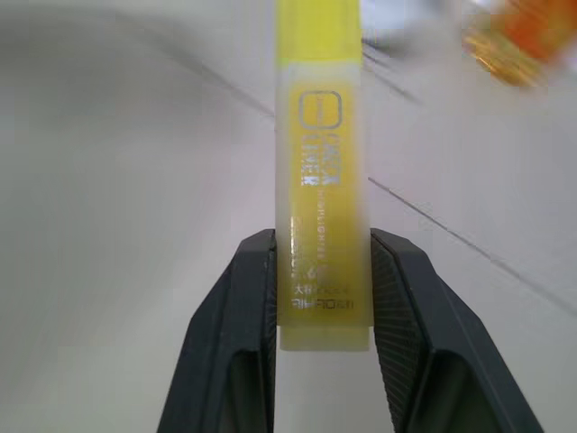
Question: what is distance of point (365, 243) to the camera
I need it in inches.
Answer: 3.4 in

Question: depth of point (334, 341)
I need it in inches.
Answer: 3.3 in

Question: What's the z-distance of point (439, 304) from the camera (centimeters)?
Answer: 6.3 cm

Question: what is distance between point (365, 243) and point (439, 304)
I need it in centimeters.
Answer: 2.7 cm

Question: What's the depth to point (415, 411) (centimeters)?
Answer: 6.4 cm

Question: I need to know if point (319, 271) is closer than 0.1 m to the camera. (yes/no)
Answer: Yes

